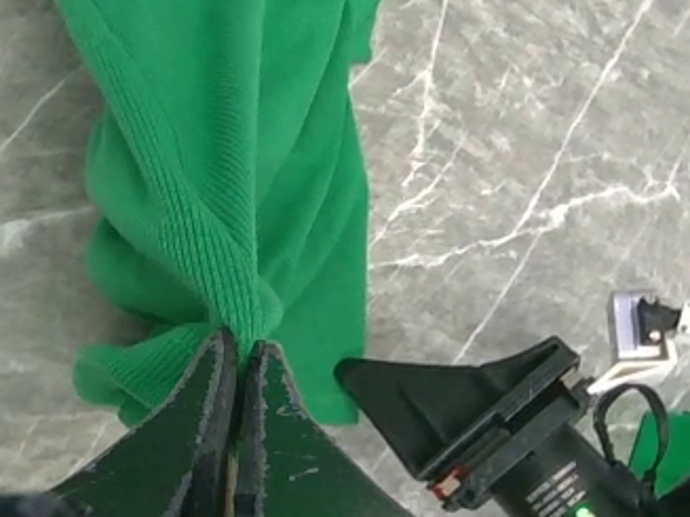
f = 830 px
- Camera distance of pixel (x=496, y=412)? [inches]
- About 16.2 inches
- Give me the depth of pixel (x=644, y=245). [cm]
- About 66.3 centimetres
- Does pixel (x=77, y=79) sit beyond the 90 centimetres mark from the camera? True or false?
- False
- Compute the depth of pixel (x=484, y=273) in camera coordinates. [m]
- About 0.555 metres
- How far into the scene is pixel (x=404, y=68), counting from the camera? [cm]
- About 50.1 centimetres
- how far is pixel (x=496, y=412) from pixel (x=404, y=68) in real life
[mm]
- About 213 millimetres
